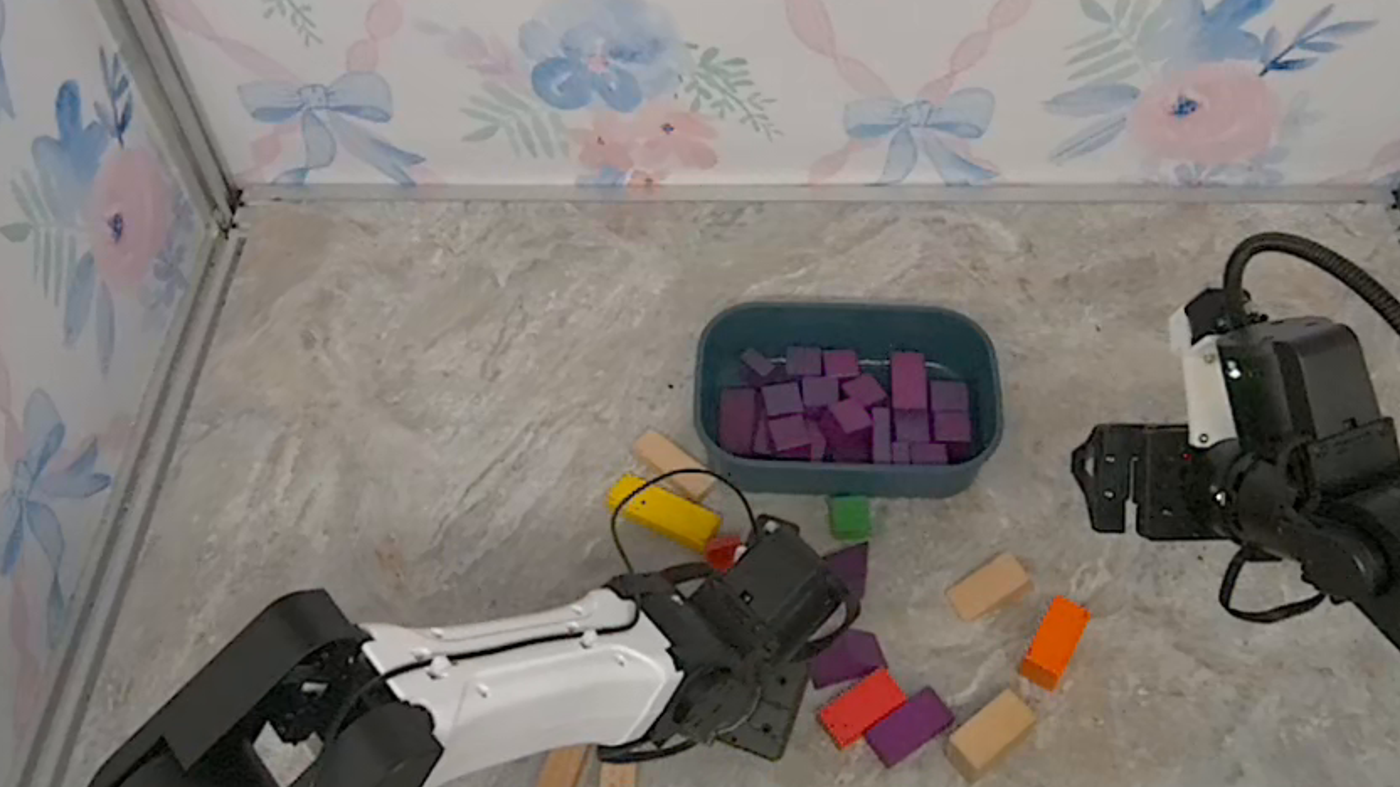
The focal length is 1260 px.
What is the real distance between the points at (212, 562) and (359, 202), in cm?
38.8
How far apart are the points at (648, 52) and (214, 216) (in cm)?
47.2
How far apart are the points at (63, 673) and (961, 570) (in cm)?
69.8
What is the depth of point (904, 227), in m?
1.22
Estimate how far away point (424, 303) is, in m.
1.15
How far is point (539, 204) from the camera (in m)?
1.22
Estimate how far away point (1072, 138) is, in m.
1.23
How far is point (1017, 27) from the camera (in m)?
1.12
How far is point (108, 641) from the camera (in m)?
0.95
